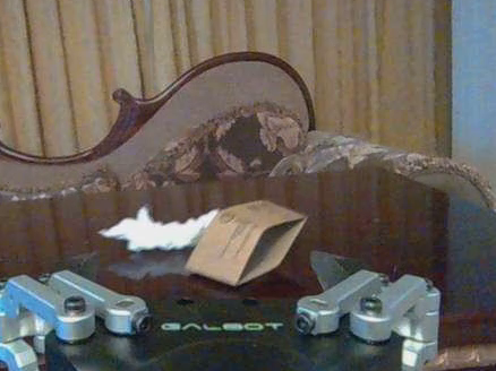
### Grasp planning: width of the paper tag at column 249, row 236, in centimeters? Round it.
roughly 7 cm

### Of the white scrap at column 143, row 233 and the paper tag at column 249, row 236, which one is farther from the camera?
the white scrap

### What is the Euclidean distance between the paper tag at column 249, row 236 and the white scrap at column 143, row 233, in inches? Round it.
roughly 5 in

